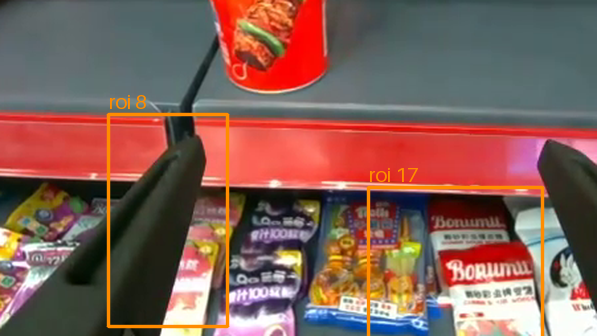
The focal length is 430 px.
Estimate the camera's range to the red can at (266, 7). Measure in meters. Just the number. 0.227
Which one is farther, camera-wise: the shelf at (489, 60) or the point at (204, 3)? point at (204, 3)
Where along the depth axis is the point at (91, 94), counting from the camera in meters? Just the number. 0.277
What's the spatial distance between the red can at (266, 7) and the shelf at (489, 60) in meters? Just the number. 0.148
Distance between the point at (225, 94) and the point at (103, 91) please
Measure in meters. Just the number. 0.077
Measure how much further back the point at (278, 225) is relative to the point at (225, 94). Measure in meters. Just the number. 0.404
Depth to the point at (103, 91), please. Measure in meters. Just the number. 0.279
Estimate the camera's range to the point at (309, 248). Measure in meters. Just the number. 0.636
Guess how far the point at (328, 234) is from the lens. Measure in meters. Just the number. 0.632
